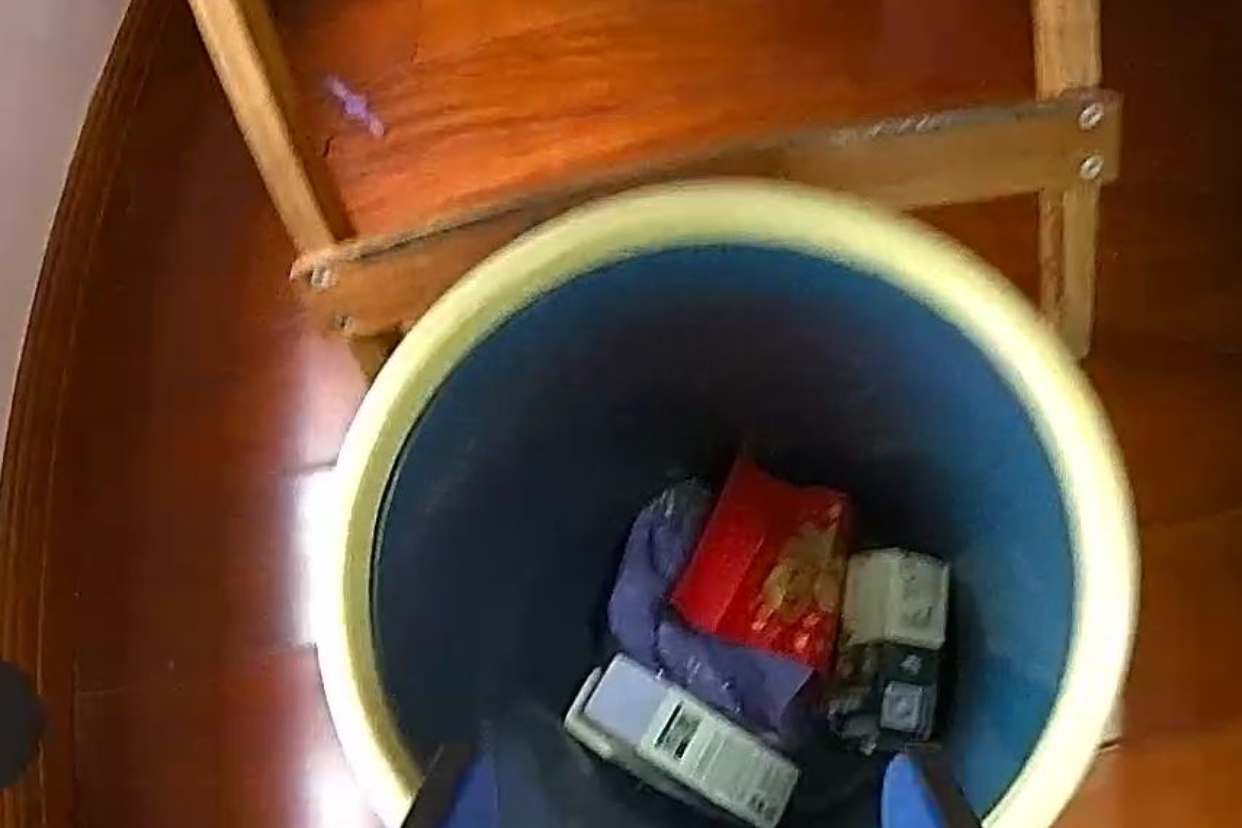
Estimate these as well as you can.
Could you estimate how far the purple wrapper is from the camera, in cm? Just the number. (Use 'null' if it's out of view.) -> 45.6
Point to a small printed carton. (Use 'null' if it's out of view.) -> (889,645)
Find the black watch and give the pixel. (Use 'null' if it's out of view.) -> null
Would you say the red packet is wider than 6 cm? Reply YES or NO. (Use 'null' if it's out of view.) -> YES
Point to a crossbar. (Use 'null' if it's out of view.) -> (899,163)
